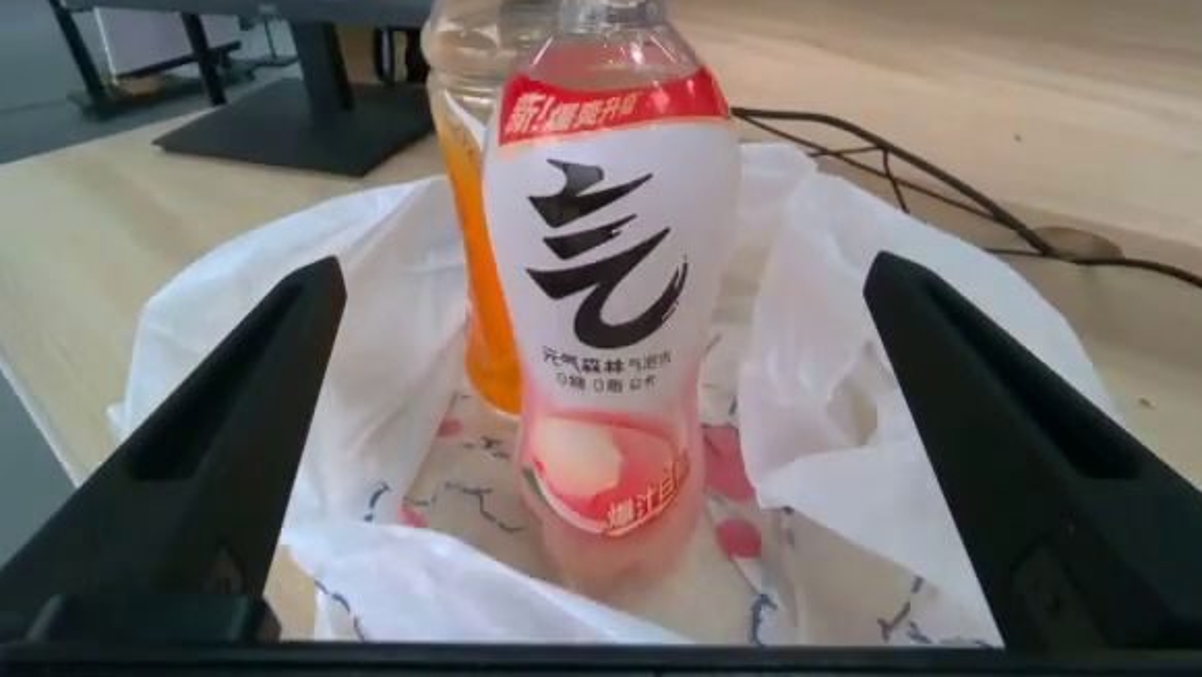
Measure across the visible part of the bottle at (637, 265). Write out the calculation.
Physical size ≈ 5.4 cm
Opposite edges: (499, 265), (725, 265)
Size in the image = 725 − 499 = 226 px
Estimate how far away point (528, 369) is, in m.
0.182
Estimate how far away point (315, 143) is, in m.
0.568
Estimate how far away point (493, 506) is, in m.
0.255
